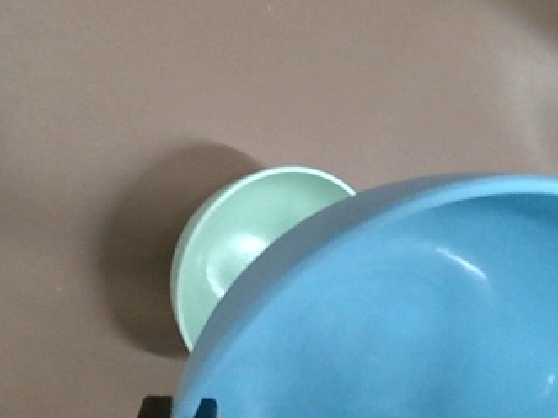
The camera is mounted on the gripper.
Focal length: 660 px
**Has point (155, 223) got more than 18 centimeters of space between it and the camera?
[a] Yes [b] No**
[a]

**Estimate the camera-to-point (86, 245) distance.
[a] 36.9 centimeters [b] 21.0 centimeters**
[a]

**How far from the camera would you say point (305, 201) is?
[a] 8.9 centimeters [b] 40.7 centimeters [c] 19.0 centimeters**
[b]

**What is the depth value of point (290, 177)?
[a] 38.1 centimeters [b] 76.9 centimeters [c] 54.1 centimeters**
[a]

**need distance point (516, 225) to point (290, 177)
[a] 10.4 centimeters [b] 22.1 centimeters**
[b]

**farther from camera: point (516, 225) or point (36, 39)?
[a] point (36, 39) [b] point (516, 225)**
[a]

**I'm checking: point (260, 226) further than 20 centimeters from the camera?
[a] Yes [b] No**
[a]

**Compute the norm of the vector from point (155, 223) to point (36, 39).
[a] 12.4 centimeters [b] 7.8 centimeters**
[a]

